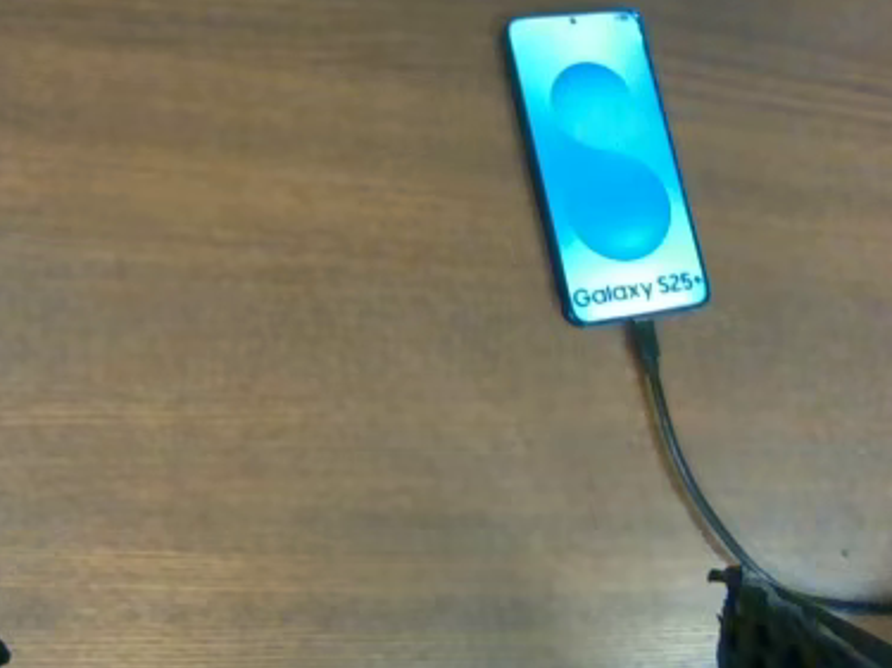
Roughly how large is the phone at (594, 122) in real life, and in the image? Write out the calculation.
Physical size ≈ 15.7 cm
Edge pixels: (569, 15), (642, 317)
Size in the image = √((642 - 569)² + (317 - 15)²) = 311 px
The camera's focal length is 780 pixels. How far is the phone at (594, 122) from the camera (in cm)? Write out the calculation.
Distance from the camera = focal length × physical size / size in the image = 780 × 15.7 / 311 = 39.4 cm
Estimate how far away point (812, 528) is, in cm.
37.3
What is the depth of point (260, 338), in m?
0.335
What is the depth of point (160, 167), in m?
0.339
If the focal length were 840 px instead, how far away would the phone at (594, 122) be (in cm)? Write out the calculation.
Distance from the camera = focal length × physical size / size in the image = 840 × 15.7 / 311 = 42.4 cm
